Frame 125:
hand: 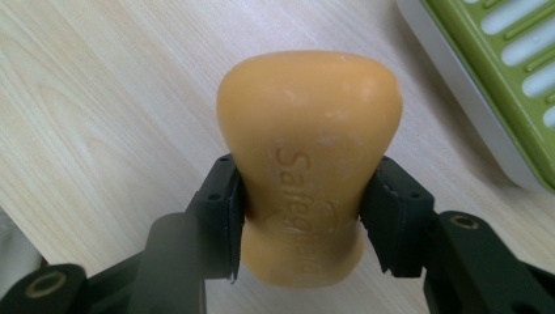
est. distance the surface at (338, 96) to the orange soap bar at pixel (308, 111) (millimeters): 8
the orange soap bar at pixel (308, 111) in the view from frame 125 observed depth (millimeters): 67
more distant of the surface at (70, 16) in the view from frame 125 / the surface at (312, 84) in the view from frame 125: surface at (70, 16) in the view from frame 125
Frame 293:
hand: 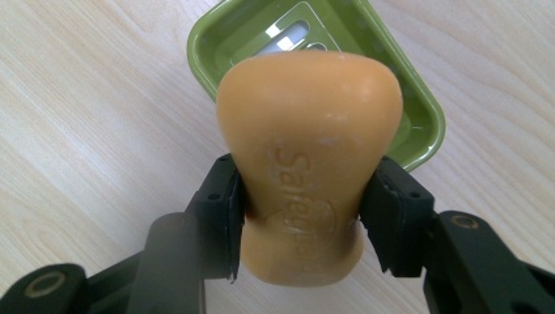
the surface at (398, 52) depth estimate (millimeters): 141
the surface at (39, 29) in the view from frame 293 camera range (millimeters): 187
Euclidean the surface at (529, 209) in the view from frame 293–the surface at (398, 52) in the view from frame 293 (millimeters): 139
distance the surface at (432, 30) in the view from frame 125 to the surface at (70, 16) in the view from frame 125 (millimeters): 192
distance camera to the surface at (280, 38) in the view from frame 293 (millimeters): 171
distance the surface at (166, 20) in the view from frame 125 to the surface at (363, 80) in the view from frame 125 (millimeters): 134
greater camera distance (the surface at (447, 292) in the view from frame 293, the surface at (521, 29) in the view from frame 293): surface at (521, 29) in the view from frame 293
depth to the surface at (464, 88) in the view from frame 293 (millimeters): 176
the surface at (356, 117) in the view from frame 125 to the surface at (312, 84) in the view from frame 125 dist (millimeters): 13
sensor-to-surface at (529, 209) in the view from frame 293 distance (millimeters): 181
